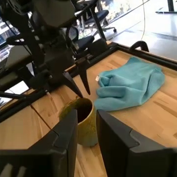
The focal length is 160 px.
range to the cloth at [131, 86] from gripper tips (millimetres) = 431
